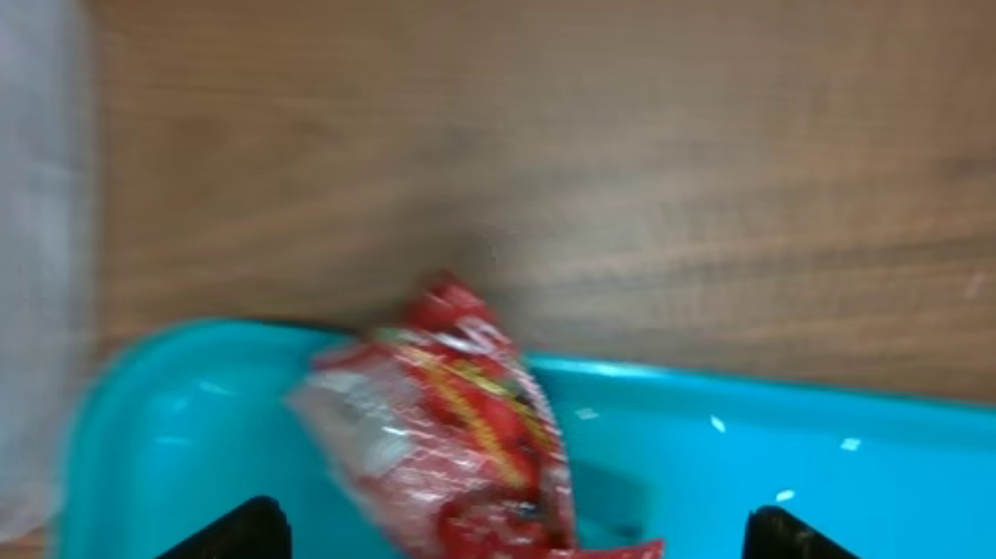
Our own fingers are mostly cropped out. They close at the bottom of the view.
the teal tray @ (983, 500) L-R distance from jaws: right 15.8 cm
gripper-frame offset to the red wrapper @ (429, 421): left 2.5 cm / down 3.9 cm / forward 8.1 cm
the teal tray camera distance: 21.6 cm
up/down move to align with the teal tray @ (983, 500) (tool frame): down 8.2 cm
